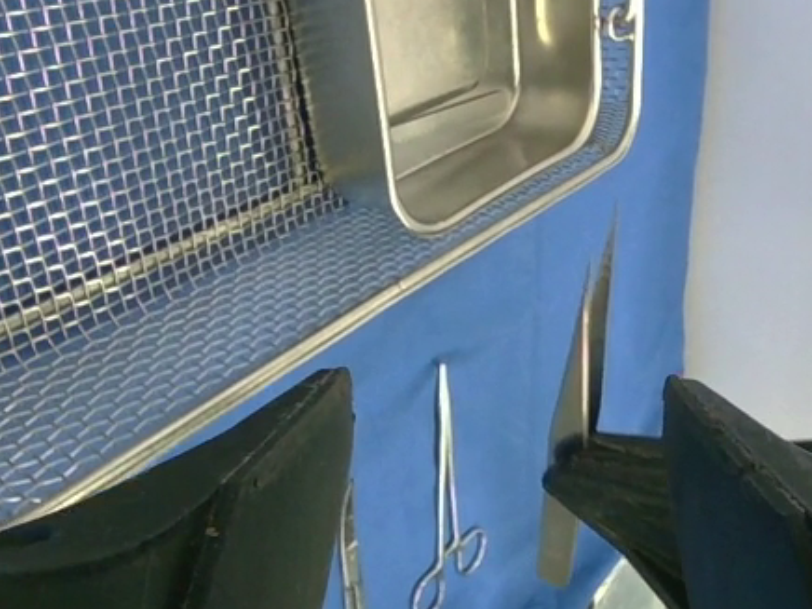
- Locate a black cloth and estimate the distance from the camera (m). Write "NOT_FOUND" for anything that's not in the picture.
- NOT_FOUND
- distance camera the tray at <473, 2>
Write "NOT_FOUND" for anything that's not in the picture.
- 0.370 metres
- Give the pixel coordinates of the laid-out scissors. Write "NOT_FOUND" for anything that's not in the picture.
- <446, 477>
